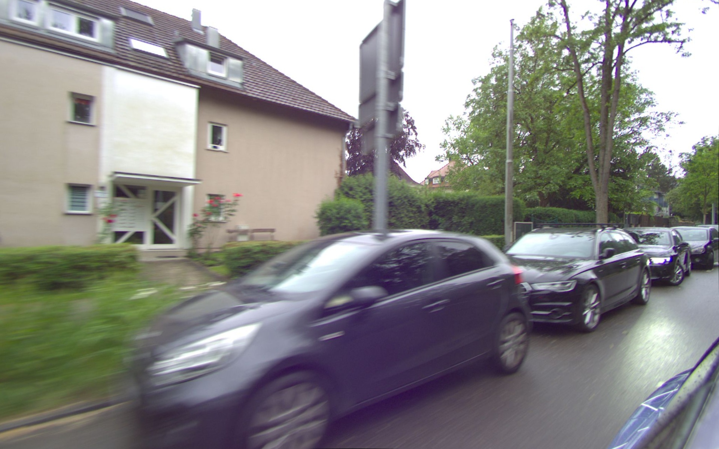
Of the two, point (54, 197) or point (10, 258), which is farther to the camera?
point (54, 197)

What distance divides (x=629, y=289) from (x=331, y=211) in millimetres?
10333

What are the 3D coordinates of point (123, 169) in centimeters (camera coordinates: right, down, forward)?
(-739, -156, 1190)

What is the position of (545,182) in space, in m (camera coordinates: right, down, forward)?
(13.23, -2.55, 25.74)

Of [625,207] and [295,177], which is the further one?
[625,207]

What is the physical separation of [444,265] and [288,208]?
40.9ft

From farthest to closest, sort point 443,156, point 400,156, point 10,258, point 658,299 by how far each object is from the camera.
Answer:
1. point 400,156
2. point 443,156
3. point 658,299
4. point 10,258

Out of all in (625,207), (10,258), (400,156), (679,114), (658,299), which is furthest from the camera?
(400,156)

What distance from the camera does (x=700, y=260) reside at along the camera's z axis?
12554 mm

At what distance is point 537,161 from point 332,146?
54.4 ft

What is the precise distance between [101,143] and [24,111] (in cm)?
190

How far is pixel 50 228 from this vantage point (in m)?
10.8

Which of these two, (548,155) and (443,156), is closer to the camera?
(548,155)

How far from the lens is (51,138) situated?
10778 mm

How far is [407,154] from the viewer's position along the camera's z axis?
55.3 metres

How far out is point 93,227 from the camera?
449 inches

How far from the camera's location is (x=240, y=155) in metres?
14.9

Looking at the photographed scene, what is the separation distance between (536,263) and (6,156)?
13301 millimetres

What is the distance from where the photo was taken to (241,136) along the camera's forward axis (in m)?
14.9

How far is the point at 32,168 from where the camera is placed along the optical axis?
10509 mm

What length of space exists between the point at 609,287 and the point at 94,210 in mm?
13224

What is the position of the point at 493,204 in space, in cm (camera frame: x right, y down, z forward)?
(645, -69, 1735)

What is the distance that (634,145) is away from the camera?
22892mm
